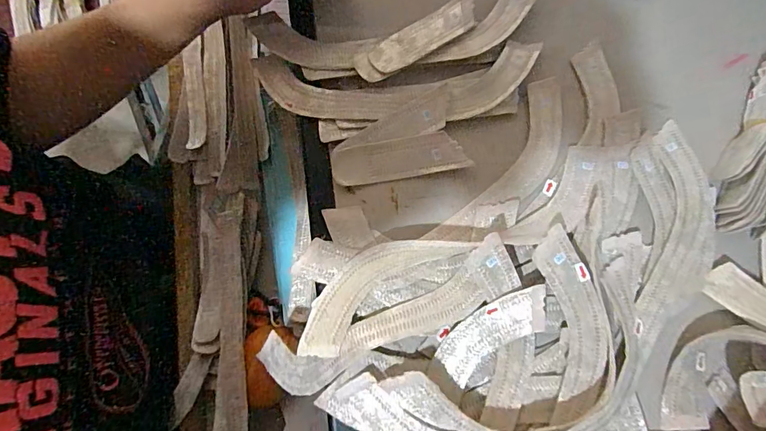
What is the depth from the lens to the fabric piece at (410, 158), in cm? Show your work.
Edge pixels: (331, 168), (463, 150)
Actual size across the line of sight ≈ 9.4 cm
Size in the image = √((463 - 331)² + (168 - 150)²) = 133 px
Focal length ≈ 420 px
Distance from the camera = focal length × actual size / size in the image = 420 × 9.4 / 133 = 29.7 cm
